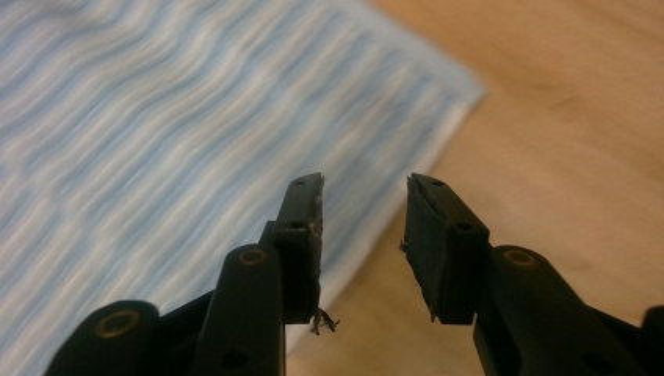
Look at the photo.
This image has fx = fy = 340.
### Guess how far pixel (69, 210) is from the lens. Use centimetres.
about 16.8 centimetres

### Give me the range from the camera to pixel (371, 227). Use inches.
about 6.3 inches

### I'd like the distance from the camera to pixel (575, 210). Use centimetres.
about 15.7 centimetres

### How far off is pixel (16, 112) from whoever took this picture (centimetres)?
about 17.7 centimetres

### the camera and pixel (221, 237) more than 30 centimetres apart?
no

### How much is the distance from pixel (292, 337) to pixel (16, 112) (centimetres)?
about 18.4 centimetres

